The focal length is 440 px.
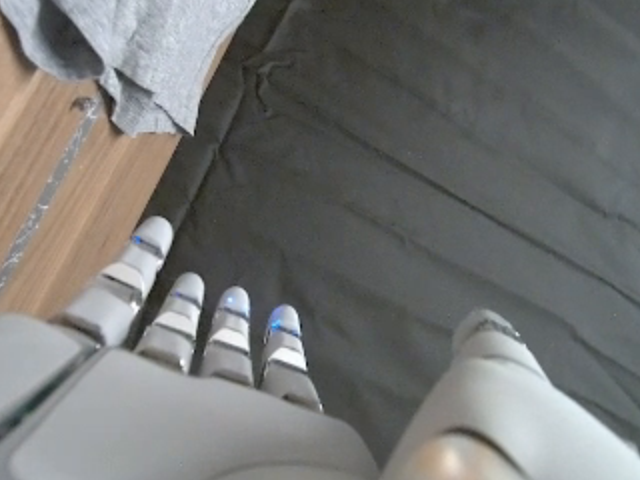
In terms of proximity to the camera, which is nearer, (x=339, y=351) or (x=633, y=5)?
(x=339, y=351)

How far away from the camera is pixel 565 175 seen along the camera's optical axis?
71.3cm

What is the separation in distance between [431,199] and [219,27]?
351mm

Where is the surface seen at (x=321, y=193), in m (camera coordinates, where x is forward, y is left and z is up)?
(0.605, 0.001, 0.058)

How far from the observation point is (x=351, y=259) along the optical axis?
596mm

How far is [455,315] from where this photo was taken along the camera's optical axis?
62.2 centimetres

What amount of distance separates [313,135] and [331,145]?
0.092 feet

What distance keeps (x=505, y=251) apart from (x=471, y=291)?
7.8cm

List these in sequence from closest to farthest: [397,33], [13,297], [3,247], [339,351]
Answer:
[3,247]
[13,297]
[339,351]
[397,33]

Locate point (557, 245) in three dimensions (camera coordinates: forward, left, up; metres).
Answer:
(0.689, -0.340, -0.009)

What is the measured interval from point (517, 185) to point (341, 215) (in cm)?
27.3

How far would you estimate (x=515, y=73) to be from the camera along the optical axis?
0.724 metres

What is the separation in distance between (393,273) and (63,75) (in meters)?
0.470

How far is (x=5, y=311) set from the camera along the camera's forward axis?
303 mm

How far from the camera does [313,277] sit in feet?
1.897

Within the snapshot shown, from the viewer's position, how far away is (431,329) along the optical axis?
60.9 cm

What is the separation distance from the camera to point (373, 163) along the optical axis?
635 millimetres

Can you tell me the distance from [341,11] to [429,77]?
0.515 ft

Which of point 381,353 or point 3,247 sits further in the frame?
point 381,353

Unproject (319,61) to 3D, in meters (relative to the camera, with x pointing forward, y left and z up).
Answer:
(0.648, 0.005, 0.234)

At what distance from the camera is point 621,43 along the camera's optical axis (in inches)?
30.75

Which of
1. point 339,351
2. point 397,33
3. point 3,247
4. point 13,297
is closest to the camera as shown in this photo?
point 3,247

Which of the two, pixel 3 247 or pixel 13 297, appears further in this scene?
pixel 13 297
